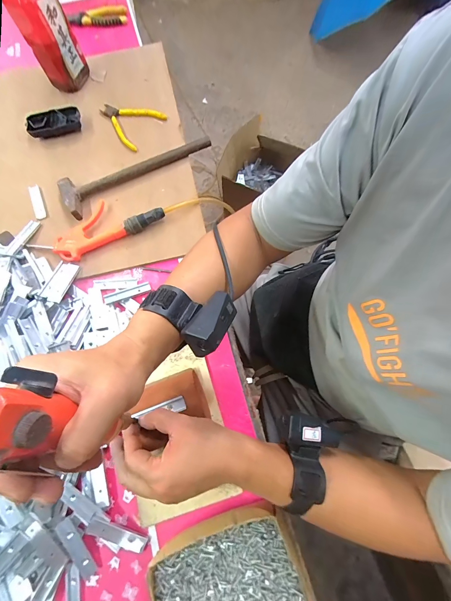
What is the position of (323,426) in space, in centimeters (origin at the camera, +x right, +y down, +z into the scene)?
(11.5, 14.8, 31.6)

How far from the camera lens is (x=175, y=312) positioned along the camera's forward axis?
0.275 m

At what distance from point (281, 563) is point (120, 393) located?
0.998ft

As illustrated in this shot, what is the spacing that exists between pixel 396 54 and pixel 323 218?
13.2 centimetres

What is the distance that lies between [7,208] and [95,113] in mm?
270

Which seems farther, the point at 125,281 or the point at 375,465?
the point at 125,281

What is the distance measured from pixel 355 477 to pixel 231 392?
0.626 ft

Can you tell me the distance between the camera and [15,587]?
337 mm

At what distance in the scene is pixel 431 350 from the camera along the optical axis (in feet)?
0.735

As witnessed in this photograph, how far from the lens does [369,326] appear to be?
29.3 centimetres

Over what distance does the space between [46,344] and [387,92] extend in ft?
1.623

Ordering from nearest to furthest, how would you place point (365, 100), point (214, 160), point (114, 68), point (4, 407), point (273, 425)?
point (4, 407) < point (365, 100) < point (273, 425) < point (114, 68) < point (214, 160)

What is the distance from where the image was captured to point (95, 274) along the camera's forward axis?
48.4 cm

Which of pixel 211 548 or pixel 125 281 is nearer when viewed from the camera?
pixel 211 548

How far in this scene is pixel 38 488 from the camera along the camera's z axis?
178mm

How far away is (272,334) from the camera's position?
0.486 meters

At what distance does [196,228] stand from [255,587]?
510 millimetres

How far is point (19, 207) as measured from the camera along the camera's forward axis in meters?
0.523

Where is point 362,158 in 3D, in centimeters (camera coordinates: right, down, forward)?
(12.0, -12.4, 23.6)

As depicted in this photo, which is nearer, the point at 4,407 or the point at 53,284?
the point at 4,407

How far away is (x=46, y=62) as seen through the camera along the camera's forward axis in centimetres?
54.3

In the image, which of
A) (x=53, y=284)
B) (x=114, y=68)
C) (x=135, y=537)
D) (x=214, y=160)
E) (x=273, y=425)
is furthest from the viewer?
(x=214, y=160)

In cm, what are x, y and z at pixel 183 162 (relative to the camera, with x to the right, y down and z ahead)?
(-8.3, -26.9, 52.7)
